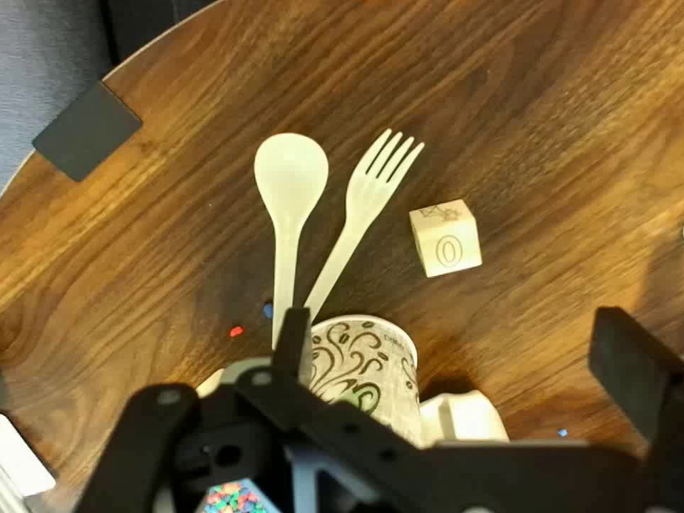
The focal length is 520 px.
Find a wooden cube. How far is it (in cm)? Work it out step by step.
Location: (444, 238)
Opposite edges: (438, 204), (455, 271)
Span in the image = √((455 - 438)² + (271 - 204)²) = 69 px
Actual span ≈ 3.8 cm
Depth = focal length · actual span / span in the image = 520 · 3.8 / 69 = 28.6 cm
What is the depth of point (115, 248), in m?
0.294
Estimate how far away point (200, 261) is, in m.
0.302
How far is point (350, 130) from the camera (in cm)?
26.7
